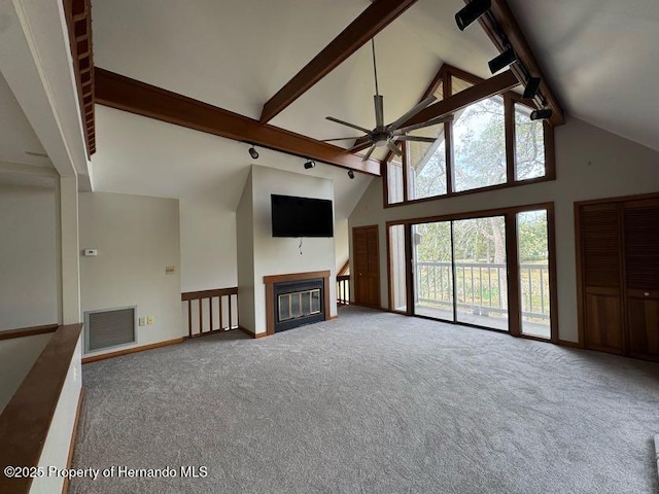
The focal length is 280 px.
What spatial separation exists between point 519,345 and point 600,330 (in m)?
0.96

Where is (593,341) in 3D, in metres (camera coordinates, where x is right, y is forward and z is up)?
(3.53, 3.69, -1.26)

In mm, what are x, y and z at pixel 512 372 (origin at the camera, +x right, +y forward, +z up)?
(2091, 3154, -1431)

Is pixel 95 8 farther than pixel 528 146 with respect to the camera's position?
No

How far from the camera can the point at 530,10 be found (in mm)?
2127

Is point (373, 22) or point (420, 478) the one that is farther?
point (373, 22)

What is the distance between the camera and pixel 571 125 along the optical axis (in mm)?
3781

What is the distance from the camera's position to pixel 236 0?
2795mm

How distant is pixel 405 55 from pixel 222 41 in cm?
271

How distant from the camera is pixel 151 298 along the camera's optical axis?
433 cm

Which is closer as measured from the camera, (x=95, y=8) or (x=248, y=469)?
(x=248, y=469)

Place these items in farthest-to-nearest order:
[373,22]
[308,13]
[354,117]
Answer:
[354,117], [308,13], [373,22]

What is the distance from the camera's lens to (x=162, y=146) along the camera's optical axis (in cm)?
378

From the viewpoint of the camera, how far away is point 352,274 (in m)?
6.99

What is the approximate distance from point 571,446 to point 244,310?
14.6 ft

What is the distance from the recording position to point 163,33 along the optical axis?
9.21ft

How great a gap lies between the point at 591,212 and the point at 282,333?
16.0 feet

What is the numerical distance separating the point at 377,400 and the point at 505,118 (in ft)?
14.7

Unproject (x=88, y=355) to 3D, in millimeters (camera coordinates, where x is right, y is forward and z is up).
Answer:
(-3303, 3771, -1486)

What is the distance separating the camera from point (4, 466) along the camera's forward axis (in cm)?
97

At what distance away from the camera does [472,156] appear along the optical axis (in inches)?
191

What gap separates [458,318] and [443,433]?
3.41m

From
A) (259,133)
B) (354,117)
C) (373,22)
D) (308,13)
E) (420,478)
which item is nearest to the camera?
(420,478)
